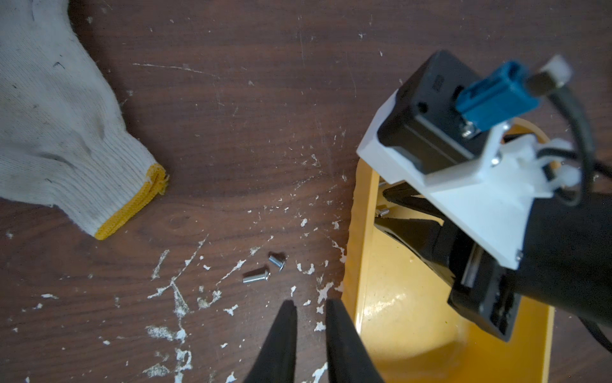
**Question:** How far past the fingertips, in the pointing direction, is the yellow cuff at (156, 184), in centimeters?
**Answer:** Roughly 9.4 centimeters ahead of the tips.

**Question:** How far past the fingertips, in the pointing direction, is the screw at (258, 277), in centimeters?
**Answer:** Roughly 7.6 centimeters ahead of the tips.

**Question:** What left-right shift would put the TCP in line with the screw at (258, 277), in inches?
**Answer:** It's 1.8 inches to the left.

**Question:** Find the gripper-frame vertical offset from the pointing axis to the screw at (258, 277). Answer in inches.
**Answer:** Move 2.5 inches down.

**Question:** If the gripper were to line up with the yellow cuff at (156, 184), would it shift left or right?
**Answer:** Left for the yellow cuff at (156, 184).

